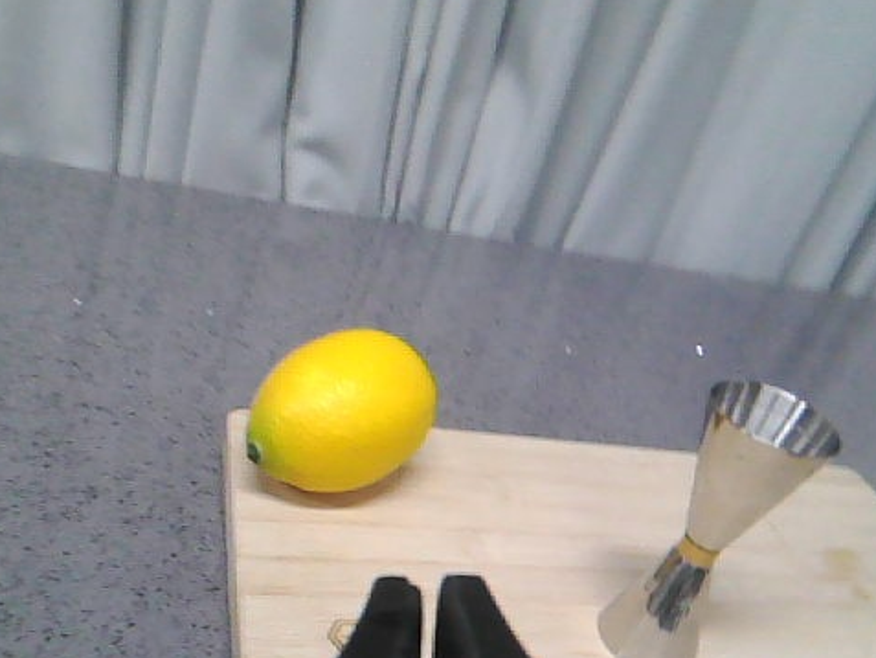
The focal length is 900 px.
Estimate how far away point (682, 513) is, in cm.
46.2
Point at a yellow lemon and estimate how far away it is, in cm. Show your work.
Position in the image: (344, 410)
Edges: (250, 410), (434, 410)
Size in the image = 434 - 250 = 184 px
True size ≈ 7.6 cm
Depth = focal length * true size / size in the image = 900 * 7.6 / 184 = 37.2 cm
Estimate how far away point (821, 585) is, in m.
0.44
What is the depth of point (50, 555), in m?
0.34
